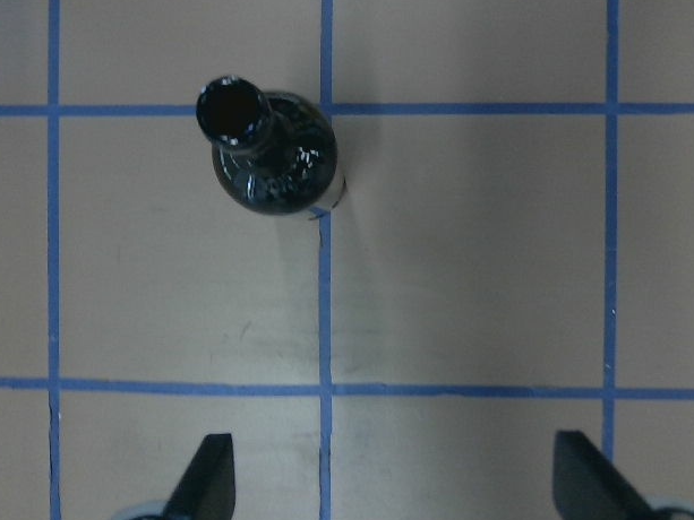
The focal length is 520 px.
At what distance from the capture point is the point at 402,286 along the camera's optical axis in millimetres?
451

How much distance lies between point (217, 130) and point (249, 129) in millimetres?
12

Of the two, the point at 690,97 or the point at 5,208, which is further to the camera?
the point at 5,208

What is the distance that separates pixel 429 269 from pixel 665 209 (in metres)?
0.204

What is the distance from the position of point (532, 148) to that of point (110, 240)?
0.374m

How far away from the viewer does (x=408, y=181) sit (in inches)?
17.61

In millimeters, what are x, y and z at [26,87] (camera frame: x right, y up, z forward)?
(-282, 152, 461)

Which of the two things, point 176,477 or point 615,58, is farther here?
point 176,477

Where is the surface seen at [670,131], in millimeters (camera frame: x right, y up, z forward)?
(272, 108, 436)

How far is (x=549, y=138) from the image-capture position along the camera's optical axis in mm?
441

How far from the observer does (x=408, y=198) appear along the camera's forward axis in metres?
0.448

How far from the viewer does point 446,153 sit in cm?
44.5

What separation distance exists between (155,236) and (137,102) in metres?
0.119

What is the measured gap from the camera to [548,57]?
43.9 centimetres

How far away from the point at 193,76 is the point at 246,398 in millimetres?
285

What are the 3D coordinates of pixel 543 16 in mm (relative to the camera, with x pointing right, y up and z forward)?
(166, 206, 437)

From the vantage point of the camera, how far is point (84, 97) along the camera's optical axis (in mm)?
459

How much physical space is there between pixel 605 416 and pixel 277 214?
13.32 inches

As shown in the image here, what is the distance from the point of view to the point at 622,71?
1.430 ft

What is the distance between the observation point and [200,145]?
0.455 meters
